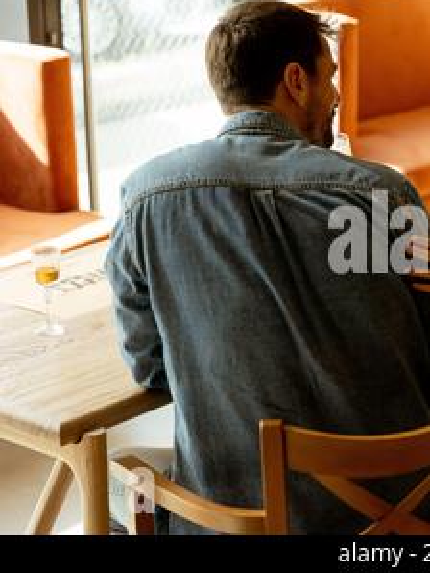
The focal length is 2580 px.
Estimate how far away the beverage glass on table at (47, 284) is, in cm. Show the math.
Edges: (44, 245), (50, 336)
Actual span ≈ 15.1 cm
Span in the image = √((50 - 44)² + (336 - 245)²) = 91 px
Distance from the camera = focal length · actual span / span in the image = 2580 · 15.1 / 91 = 428.1 cm
